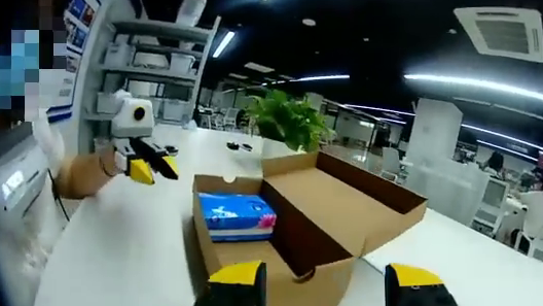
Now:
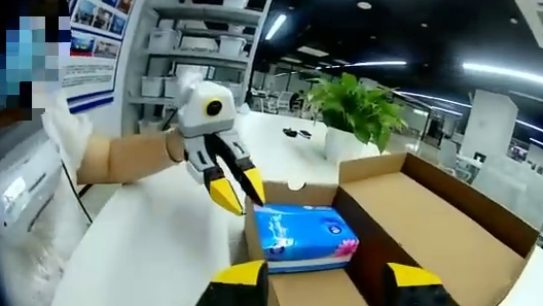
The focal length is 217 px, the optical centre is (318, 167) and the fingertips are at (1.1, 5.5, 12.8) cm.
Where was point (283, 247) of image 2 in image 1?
[218, 219]
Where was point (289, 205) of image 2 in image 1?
[225, 194]
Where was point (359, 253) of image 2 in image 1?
[279, 227]
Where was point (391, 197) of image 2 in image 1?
[307, 187]
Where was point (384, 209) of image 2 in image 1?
[300, 195]
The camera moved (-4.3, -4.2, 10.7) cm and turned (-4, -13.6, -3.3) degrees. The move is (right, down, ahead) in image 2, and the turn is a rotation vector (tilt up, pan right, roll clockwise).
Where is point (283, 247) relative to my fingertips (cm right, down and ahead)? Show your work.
Same point in image 1: (218, 219)
Lens distortion: noticeable, but triangulation still works here
With the camera's turn undone = (218, 219) rotated by (4, 13.6, 3.3) degrees = (274, 196)
Shift in y = 196 - 247 = -51 px
Pixels from centre = 196 - 167 = 29 px
Depth = (focal length × move down - pixels from centre × move ahead) / shift = (217 × (-4.2) - 29 × 10.7) / (-51) = (-911.4 - 310.3) / (-51) = -1221.7 / (-51) = 24.0 cm
Right of the camera ≈ -4.1 cm
Down from the camera ≈ 9.4 cm
From the fingertips = (right, down, depth) - fingertips = (-4.1, 9.4, 24.0) - (1.1, 5.5, 12.8) = (-5.2, 3.9, 11.2) cm
Would closing now pinch that exact spot? no
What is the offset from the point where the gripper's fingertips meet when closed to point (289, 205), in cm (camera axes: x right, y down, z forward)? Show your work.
Same point in image 1: (225, 194)
Lens distortion: small
With the camera's turn undone = (225, 194) rotated by (4, 13.6, 3.3) degrees = (281, 174)
Shift in y = 174 - 205 = -31 px
Pixels from centre = 174 - 167 = 7 px
Depth = (focal length × move down - pixels from centre × move ahead) / shift = (217 × (-4.2) - 7 × 10.7) / (-31) = (-911.4 - 74.9) / (-31) = -986.3 / (-31) = 31.8 cm
Right of the camera ≈ -4.4 cm
Down from the camera ≈ 5.6 cm
From the fingertips = (right, down, depth) - fingertips = (-4.4, 5.6, 31.8) - (1.1, 5.5, 12.8) = (-5.5, 0.1, 19.0) cm
Would closing now pinch that exact spot? no
